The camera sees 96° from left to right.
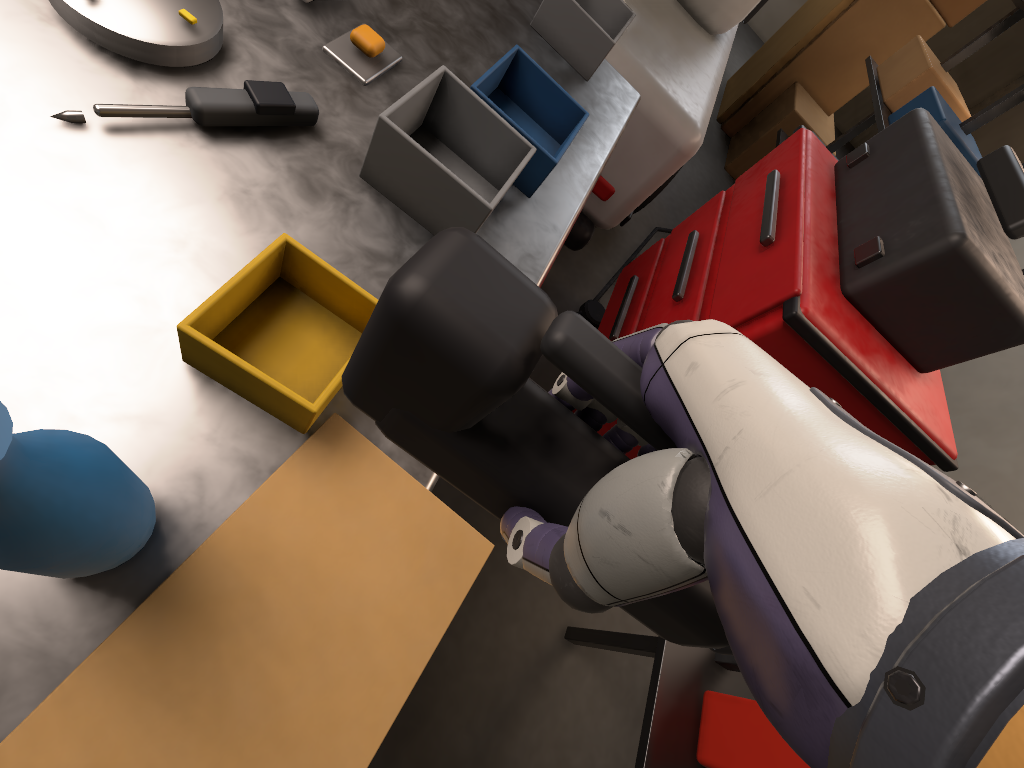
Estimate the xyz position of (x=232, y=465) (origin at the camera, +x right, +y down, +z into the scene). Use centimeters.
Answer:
(-27.9, 8.1, 45.8)

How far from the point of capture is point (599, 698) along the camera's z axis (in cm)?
147.5

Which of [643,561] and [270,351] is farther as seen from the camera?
[270,351]

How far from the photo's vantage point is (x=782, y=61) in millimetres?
3293

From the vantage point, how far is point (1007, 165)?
1.00 m

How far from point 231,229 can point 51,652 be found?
0.43 metres

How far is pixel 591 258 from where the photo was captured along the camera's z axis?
7.417 ft

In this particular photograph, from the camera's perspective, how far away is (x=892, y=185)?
104.7 centimetres

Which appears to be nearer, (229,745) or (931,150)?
(229,745)

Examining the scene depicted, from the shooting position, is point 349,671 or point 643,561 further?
point 349,671

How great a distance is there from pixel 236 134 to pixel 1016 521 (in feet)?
13.59

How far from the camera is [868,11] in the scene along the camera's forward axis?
9.573 ft

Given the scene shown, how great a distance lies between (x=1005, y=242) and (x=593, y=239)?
1.53 m

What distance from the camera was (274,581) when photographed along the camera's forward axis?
43.8 centimetres

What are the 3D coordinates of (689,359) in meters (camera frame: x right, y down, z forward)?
(0.044, -0.006, 0.115)

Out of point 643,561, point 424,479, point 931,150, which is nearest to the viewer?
point 643,561

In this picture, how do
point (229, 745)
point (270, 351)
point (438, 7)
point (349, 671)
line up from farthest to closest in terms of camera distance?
point (438, 7) → point (270, 351) → point (349, 671) → point (229, 745)

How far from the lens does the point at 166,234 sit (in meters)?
0.50

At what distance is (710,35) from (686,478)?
253.2cm

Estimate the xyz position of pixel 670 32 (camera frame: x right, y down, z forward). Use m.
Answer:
(0.597, -1.325, 1.730)

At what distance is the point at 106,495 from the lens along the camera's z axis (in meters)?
0.27

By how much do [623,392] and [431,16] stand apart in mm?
1046

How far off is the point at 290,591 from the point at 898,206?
131.9cm
